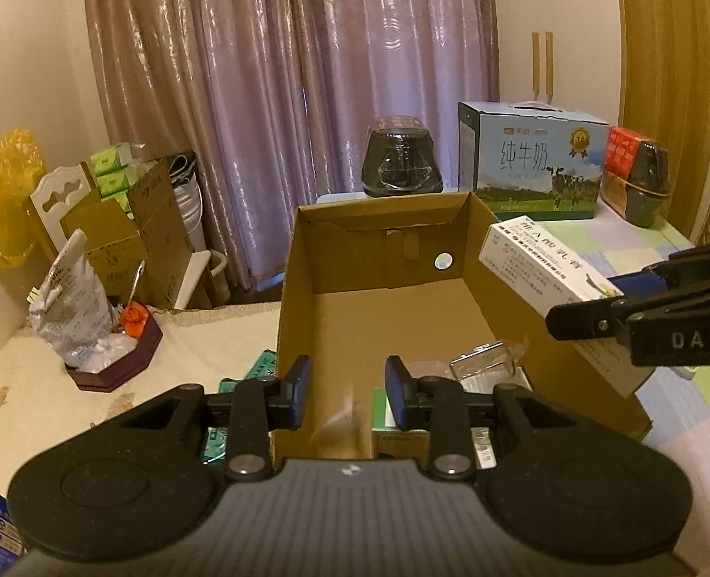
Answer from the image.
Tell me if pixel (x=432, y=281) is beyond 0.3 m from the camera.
Yes
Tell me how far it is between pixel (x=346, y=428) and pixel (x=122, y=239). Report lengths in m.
0.870
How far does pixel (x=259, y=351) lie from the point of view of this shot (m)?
0.759
